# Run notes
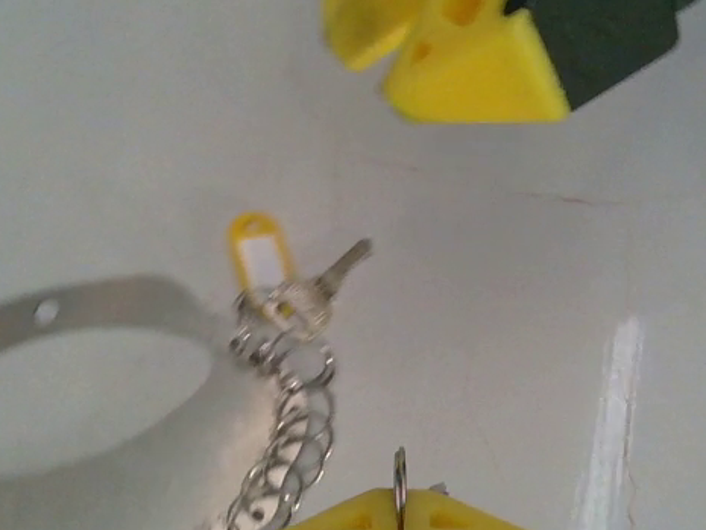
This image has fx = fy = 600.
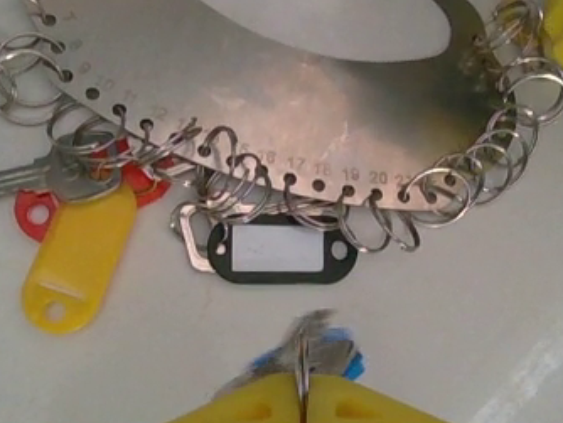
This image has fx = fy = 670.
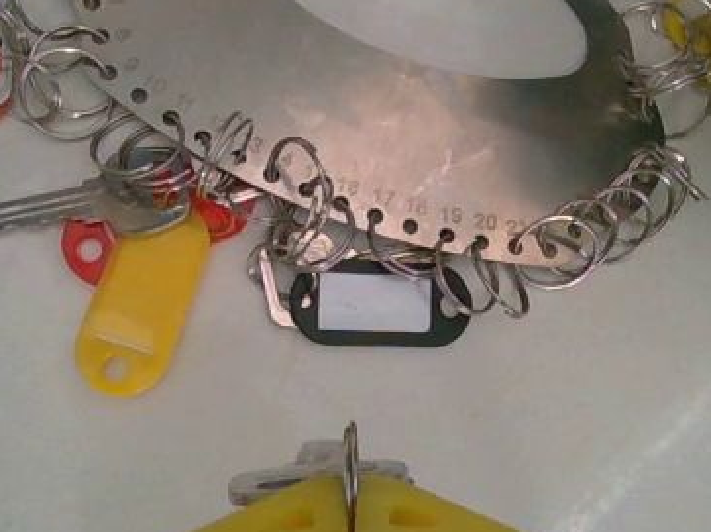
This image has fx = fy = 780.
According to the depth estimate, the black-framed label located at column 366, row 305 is 19.6cm from the camera.
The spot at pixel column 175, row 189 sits 18.8cm from the camera.
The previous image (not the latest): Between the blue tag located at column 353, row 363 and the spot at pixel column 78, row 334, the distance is 8.3cm.
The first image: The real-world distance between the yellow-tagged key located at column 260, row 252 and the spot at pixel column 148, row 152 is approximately 7.0cm.
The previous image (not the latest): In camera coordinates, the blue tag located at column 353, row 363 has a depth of 20.9cm.
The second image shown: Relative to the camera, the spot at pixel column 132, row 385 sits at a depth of 19.7cm.
